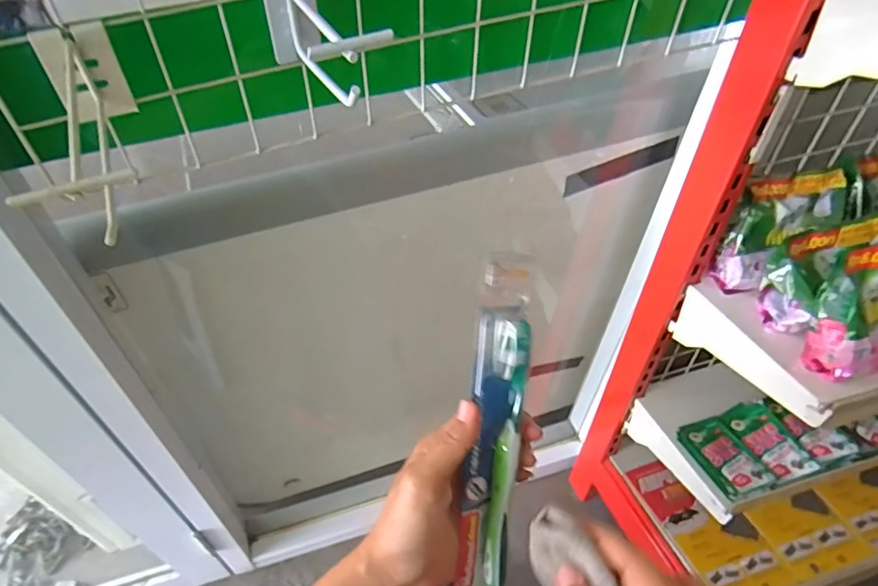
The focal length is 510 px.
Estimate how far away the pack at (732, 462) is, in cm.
79.2
